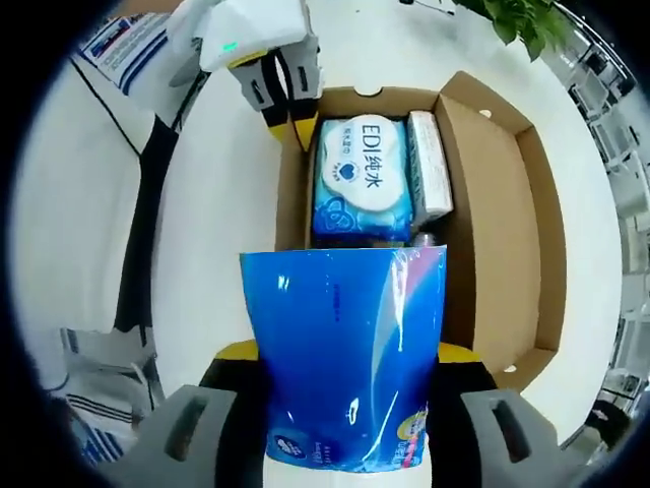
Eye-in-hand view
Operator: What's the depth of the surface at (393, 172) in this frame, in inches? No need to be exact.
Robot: Its depth is about 7 in.
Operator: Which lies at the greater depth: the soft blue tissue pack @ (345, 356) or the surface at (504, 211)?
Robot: The surface at (504, 211) is further.
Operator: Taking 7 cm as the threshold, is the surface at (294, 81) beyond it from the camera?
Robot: yes
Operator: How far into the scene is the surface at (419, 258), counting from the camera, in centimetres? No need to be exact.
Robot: 8 cm, roughly.
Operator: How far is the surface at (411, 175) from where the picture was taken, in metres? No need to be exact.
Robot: I'd estimate 0.21 m.
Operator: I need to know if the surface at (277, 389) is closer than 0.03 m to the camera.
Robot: no
